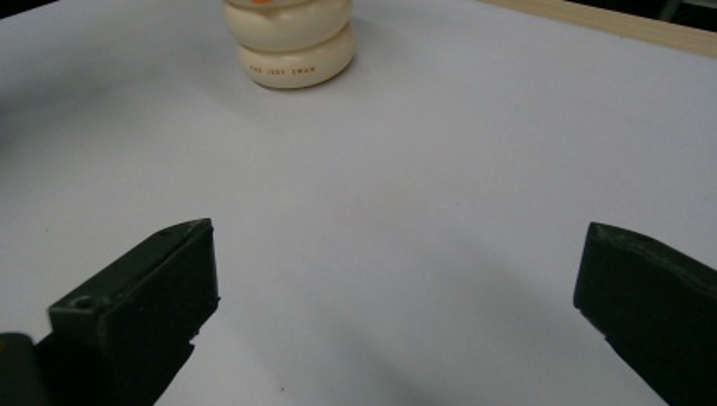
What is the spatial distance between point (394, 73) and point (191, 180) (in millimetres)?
181

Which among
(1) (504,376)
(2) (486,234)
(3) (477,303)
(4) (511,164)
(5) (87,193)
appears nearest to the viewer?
(1) (504,376)

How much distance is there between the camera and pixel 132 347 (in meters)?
0.061

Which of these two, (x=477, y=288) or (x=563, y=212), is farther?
(x=563, y=212)

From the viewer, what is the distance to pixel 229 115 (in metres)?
0.293

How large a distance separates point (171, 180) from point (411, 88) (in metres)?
0.191

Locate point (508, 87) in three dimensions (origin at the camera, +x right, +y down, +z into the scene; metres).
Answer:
(0.115, -0.089, 0.280)

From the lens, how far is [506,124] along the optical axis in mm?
252

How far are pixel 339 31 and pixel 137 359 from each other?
279 millimetres

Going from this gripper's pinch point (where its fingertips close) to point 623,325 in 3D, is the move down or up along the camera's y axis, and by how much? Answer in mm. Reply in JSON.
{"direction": "down", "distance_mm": 18}

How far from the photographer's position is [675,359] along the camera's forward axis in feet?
0.207

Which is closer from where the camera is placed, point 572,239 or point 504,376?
point 504,376

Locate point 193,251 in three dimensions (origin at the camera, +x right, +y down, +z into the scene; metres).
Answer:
(-0.035, 0.010, 0.079)

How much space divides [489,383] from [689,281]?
0.353 ft

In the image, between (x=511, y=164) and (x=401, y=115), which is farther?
(x=401, y=115)

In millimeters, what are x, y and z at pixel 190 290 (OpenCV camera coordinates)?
(-36, 19, 78)

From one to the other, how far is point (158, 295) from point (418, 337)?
126 millimetres

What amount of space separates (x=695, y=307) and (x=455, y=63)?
28.4 centimetres

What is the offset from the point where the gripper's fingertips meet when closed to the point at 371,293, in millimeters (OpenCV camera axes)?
(-2, 38, 70)

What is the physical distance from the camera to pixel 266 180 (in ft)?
0.797

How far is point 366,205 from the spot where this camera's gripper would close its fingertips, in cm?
10.7

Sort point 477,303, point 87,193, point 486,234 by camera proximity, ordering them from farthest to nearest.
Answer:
point 87,193
point 486,234
point 477,303

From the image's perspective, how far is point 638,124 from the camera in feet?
0.782

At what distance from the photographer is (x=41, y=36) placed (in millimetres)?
432

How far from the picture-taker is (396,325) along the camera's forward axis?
0.561ft

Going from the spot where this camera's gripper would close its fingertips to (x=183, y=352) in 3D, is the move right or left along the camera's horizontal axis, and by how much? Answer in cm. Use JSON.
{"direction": "left", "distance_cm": 4.5}

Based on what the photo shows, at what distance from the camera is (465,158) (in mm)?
235
